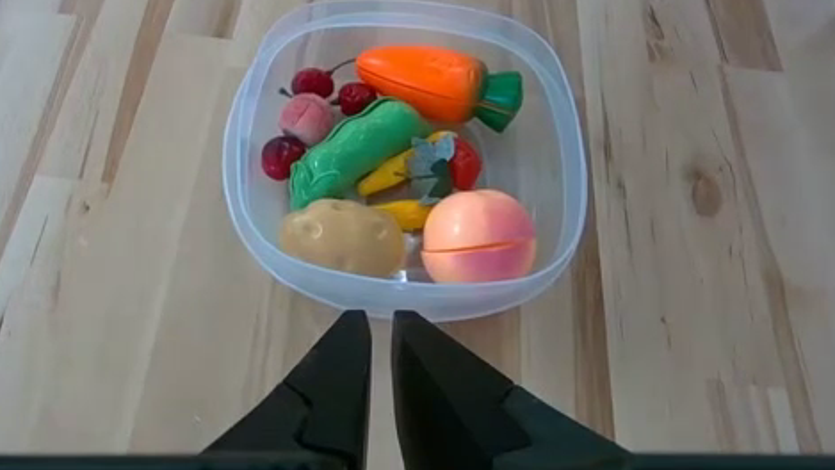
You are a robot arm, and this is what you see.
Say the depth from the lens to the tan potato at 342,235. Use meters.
It's roughly 0.271 m from the lens.
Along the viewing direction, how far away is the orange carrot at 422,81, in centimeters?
About 30.5 cm from the camera.
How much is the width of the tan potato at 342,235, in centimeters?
I'd put it at 3.3 cm.
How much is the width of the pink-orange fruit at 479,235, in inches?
Probably around 2.1 in.
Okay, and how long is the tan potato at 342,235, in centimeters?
It's about 6.1 cm long.
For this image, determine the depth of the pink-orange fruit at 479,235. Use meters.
0.268 m.
